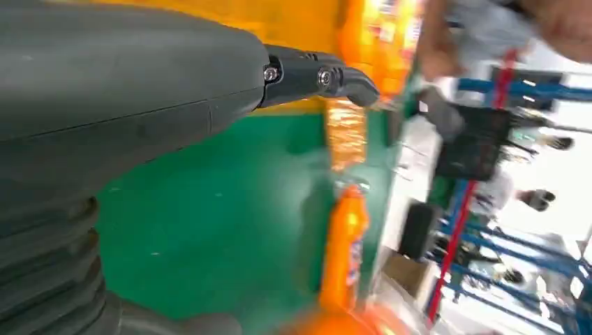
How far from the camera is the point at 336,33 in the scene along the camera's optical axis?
43.4 centimetres

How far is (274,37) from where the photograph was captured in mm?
356

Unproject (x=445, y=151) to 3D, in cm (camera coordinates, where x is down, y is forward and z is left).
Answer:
(-10.3, 176.2, -85.6)

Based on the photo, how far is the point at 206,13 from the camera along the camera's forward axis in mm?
284

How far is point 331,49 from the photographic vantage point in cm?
43.5

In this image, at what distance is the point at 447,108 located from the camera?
2.800 feet

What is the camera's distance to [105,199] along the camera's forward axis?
25.1cm

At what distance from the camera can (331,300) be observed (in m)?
0.58

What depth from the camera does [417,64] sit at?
773 millimetres

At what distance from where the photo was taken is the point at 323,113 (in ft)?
1.57
